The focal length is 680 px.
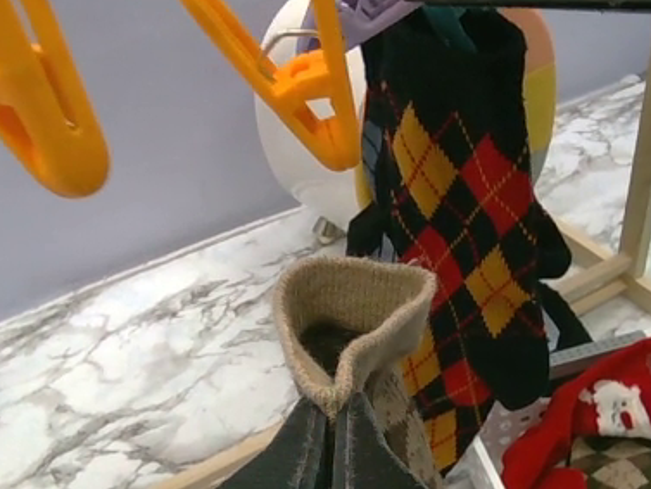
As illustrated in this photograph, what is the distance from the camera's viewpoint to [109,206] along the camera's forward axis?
0.722 meters

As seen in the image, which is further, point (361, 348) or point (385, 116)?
point (385, 116)

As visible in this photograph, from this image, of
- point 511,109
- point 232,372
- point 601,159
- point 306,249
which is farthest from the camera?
point 601,159

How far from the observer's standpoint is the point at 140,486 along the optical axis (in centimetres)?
51.1

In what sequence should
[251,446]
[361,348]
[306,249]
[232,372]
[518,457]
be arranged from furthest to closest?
[306,249]
[232,372]
[251,446]
[518,457]
[361,348]

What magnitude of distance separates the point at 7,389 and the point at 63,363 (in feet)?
0.171

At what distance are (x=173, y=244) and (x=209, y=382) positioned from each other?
22.8 centimetres

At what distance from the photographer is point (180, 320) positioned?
0.669 metres

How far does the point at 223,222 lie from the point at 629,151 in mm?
488

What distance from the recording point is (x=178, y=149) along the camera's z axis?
0.724 metres

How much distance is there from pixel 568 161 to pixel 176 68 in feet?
1.495

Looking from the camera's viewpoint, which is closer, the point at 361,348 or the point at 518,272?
the point at 361,348

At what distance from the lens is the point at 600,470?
412 mm

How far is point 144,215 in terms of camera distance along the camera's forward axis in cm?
74.3

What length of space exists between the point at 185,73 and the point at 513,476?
19.18 inches

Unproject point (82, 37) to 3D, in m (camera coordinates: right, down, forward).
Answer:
(-0.215, -0.181, 0.635)

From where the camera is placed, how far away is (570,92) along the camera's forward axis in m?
0.942

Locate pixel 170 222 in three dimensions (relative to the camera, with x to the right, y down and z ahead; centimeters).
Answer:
(-16.9, -2.3, 75.9)

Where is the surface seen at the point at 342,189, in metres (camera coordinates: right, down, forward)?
(0.017, -0.049, 0.633)

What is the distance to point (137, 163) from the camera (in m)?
0.712

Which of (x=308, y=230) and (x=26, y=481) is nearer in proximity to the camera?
(x=26, y=481)

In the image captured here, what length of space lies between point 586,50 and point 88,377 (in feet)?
2.443

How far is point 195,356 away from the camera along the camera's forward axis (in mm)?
623
